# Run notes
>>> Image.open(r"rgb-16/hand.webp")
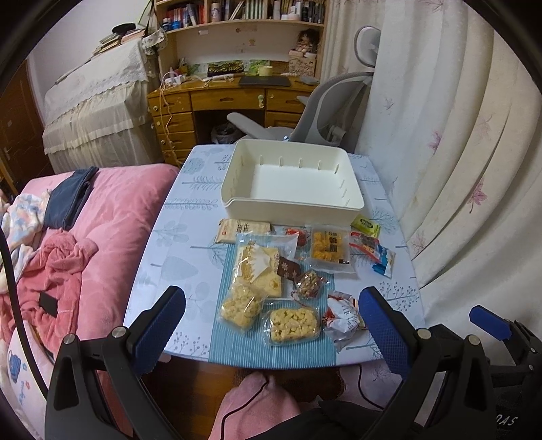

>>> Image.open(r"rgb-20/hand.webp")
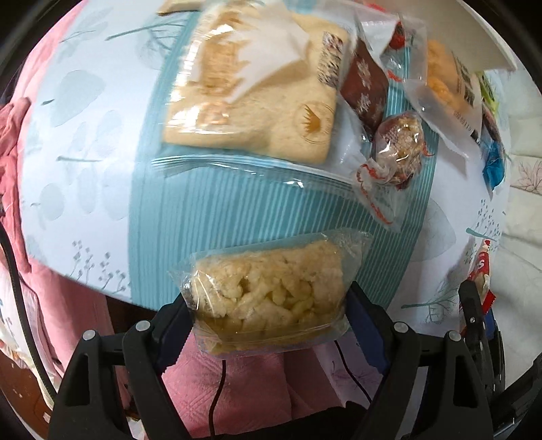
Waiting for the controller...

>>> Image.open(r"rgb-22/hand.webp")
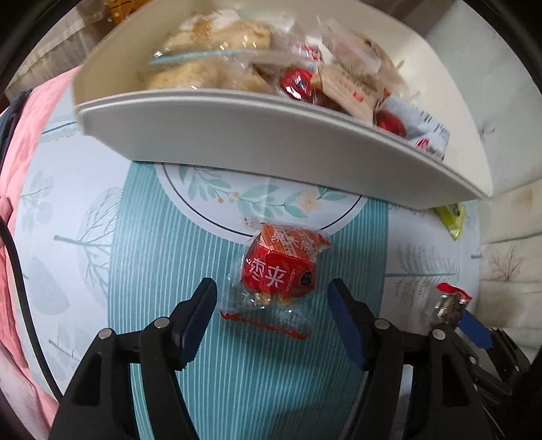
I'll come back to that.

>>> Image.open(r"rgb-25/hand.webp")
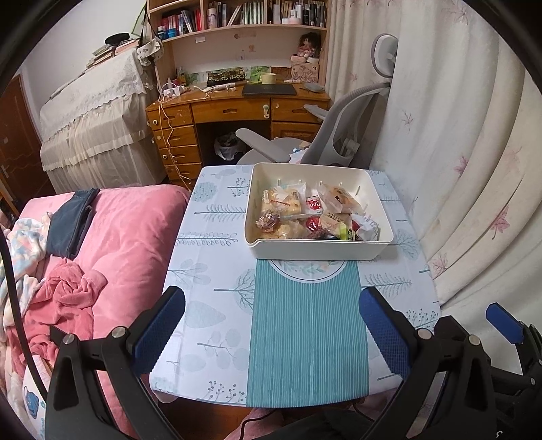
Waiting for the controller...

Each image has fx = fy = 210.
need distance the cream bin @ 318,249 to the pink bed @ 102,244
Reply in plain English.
The cream bin @ 318,249 and the pink bed @ 102,244 sit about 31.8 inches from each other.
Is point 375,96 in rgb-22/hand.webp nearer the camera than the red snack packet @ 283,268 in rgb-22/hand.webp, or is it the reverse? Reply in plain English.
When point 375,96 in rgb-22/hand.webp and the red snack packet @ 283,268 in rgb-22/hand.webp are compared by distance to the camera, the closer is the red snack packet @ 283,268 in rgb-22/hand.webp.
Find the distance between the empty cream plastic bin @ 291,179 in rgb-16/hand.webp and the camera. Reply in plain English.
The estimated depth of the empty cream plastic bin @ 291,179 in rgb-16/hand.webp from the camera is 23.5 inches.
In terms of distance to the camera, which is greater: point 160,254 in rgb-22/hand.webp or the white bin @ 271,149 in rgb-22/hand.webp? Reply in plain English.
For point 160,254 in rgb-22/hand.webp versus the white bin @ 271,149 in rgb-22/hand.webp, the deeper object is point 160,254 in rgb-22/hand.webp.
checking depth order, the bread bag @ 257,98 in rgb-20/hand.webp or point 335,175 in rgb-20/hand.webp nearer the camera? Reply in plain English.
Looking at the bread bag @ 257,98 in rgb-20/hand.webp and point 335,175 in rgb-20/hand.webp, what sits nearer the lens is the bread bag @ 257,98 in rgb-20/hand.webp.
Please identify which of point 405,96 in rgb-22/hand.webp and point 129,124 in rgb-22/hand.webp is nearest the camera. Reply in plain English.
Comparing point 405,96 in rgb-22/hand.webp with point 129,124 in rgb-22/hand.webp, the nearer to the camera is point 129,124 in rgb-22/hand.webp.
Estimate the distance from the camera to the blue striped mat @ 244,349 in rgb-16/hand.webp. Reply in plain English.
The distance between the camera and the blue striped mat @ 244,349 in rgb-16/hand.webp comes out to 13.0 inches.
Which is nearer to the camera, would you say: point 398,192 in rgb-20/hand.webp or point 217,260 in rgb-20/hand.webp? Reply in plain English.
Of the two, point 398,192 in rgb-20/hand.webp and point 217,260 in rgb-20/hand.webp, the one nearest the camera is point 217,260 in rgb-20/hand.webp.
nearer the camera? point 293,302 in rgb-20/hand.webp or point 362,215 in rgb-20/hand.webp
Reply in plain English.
Between point 293,302 in rgb-20/hand.webp and point 362,215 in rgb-20/hand.webp, the one closer to the camera is point 293,302 in rgb-20/hand.webp.
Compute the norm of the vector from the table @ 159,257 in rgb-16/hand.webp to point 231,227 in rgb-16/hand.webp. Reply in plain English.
The distance separating the table @ 159,257 in rgb-16/hand.webp and point 231,227 in rgb-16/hand.webp is roughly 7.2 inches.
